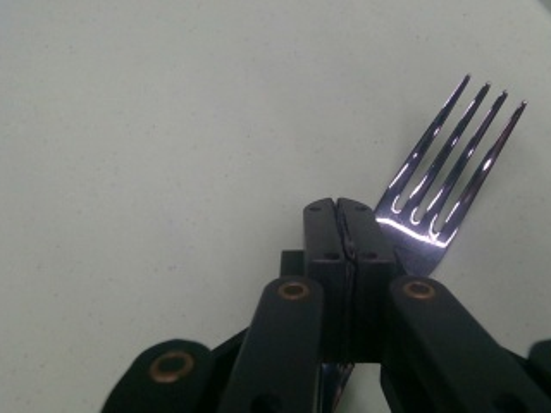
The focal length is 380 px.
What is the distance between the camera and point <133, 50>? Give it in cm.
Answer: 14.5 cm
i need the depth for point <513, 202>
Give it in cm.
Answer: 11.2 cm
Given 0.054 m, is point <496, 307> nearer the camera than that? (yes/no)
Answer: no
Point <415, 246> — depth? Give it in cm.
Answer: 9.2 cm
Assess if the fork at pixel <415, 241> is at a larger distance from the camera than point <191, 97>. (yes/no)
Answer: no
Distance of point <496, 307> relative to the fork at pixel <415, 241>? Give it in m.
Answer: 0.039 m
